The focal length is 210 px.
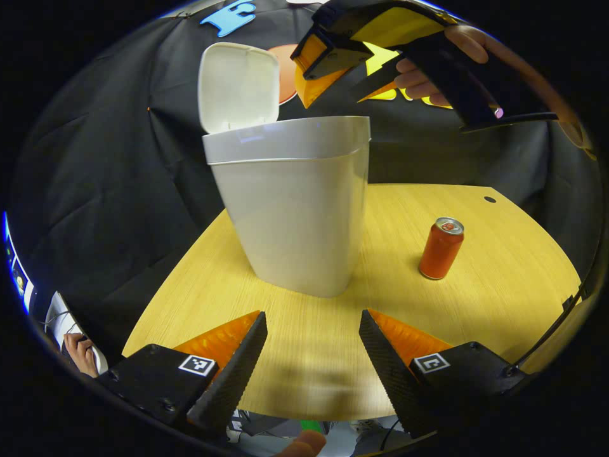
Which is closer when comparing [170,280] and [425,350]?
[425,350]

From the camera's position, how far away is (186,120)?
1.658ft

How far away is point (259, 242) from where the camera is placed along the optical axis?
0.292 meters

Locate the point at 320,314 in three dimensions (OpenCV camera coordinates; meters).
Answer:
(0.023, 0.149, 0.284)

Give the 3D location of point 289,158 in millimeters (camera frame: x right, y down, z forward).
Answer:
(-15, -77, 185)

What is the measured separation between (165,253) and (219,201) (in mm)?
330

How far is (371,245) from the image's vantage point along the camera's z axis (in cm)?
41.0

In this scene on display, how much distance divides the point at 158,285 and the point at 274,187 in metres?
0.734

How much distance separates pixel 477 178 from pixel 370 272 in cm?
68.9

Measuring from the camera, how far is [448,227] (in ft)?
0.866

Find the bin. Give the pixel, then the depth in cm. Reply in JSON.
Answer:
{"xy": [295, 203], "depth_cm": 22.0}

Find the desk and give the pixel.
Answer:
(502, 285)

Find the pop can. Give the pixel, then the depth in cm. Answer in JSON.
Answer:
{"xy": [441, 248], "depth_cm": 26.6}

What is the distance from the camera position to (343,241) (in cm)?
24.9

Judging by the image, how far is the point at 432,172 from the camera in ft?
1.982

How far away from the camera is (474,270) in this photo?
0.963 ft

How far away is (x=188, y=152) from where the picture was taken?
58.8 centimetres

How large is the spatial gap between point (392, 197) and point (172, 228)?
79.7 centimetres

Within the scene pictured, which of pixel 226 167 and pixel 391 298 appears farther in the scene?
pixel 391 298

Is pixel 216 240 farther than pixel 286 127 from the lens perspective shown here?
Yes
